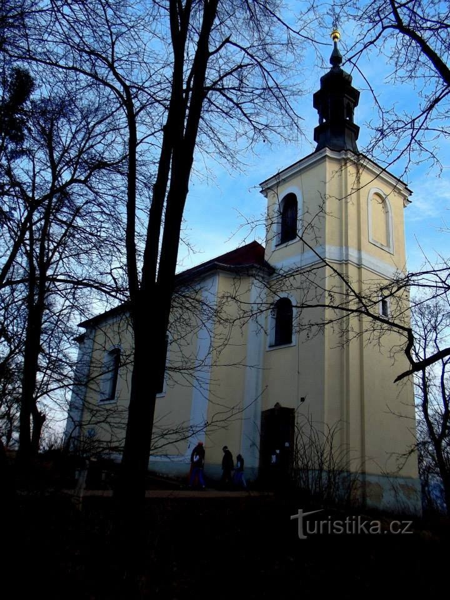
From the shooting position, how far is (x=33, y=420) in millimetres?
8875

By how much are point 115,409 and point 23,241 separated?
11.0 ft

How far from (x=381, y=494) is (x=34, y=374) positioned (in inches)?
458

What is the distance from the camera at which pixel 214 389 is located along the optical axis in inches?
660

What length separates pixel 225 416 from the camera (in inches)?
669

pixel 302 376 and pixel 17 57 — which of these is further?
pixel 302 376

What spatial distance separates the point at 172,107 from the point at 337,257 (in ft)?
37.8

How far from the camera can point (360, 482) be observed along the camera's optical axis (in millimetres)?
14219

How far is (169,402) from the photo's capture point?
1861 centimetres

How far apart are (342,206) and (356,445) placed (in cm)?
851

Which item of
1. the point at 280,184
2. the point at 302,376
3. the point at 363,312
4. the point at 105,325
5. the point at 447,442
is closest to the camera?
the point at 363,312

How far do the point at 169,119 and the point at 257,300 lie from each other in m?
11.5

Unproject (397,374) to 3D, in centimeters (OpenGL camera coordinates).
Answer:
(613, -263, -1731)

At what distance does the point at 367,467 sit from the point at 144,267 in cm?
1142

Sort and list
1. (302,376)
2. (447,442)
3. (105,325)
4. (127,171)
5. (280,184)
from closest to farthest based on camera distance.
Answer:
(127,171) → (105,325) → (447,442) → (302,376) → (280,184)

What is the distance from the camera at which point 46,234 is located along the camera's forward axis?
8.48m

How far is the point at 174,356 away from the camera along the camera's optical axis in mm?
18922

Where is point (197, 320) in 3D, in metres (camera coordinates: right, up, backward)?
(-1.01, -0.76, -18.16)

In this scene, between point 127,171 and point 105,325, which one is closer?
point 127,171

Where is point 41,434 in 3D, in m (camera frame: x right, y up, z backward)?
(-3.55, -2.60, -9.45)

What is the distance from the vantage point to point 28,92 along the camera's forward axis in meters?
7.13

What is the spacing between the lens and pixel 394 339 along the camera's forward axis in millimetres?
17719

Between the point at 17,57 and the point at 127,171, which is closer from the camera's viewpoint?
the point at 17,57
